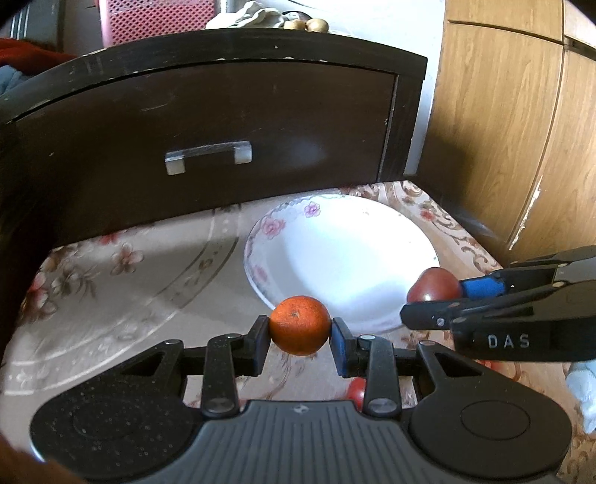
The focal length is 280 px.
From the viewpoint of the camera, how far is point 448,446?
40mm

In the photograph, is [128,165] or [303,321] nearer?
[303,321]

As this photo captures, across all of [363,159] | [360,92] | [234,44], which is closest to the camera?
[234,44]

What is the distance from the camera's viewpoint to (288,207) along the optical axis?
30.1cm

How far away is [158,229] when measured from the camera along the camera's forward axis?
0.956ft

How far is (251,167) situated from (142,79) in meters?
0.161

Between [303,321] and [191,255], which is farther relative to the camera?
[191,255]

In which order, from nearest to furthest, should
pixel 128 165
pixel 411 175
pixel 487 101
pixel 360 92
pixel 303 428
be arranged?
pixel 303 428 < pixel 128 165 < pixel 360 92 < pixel 487 101 < pixel 411 175

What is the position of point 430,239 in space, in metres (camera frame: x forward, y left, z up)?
(0.317, -0.162, 0.022)

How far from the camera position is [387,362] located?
8.4cm

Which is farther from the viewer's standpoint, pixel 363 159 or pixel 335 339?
pixel 363 159

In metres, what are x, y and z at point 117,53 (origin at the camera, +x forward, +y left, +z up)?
(0.163, 0.171, 0.192)

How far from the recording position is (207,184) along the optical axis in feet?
0.970

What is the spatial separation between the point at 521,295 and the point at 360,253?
0.626 feet

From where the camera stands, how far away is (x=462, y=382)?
0.203 feet

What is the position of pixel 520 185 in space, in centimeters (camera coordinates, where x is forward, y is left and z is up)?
(53.3, -57.4, 18.9)

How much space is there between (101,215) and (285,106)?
0.245 meters

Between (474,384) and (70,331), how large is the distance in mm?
302

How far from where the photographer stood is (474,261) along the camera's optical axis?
0.965ft

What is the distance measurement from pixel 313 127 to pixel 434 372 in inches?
11.49

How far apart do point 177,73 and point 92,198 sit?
0.167 m

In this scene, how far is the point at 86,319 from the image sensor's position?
20.5 centimetres

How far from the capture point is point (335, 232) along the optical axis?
30.7cm
